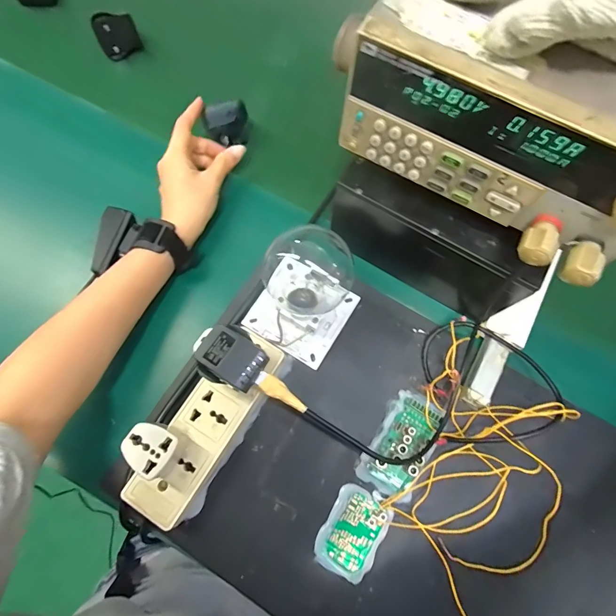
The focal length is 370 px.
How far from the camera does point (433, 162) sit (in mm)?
261

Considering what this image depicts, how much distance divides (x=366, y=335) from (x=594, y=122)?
23.9 cm

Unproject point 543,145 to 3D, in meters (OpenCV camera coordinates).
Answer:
(0.142, -0.097, 0.224)

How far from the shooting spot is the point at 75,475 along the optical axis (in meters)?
0.334

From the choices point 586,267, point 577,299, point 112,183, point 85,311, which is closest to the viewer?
point 586,267

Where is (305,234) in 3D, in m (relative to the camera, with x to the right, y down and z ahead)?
(-0.002, -0.053, 0.273)

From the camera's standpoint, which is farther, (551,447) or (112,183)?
(112,183)

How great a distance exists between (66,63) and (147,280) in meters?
0.492

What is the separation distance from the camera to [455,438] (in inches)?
13.30

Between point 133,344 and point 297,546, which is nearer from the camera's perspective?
point 297,546

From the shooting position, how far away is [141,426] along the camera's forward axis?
28.9 centimetres

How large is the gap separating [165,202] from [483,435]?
1.200 feet

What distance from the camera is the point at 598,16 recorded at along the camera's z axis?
6.53 inches

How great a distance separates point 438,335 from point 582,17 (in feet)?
0.849

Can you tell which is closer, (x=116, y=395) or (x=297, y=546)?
(x=297, y=546)

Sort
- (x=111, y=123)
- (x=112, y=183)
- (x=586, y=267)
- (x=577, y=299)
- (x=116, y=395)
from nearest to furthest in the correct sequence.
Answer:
(x=586, y=267) < (x=116, y=395) < (x=577, y=299) < (x=111, y=123) < (x=112, y=183)

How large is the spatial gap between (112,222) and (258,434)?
251 millimetres

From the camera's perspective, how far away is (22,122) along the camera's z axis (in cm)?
64.6

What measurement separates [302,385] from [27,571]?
64.7 cm

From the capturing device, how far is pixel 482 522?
290mm

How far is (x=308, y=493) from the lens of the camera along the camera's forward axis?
0.332m

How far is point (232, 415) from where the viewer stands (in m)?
0.323

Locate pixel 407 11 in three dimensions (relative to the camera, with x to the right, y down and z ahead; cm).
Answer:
(5.8, -17.3, 21.8)
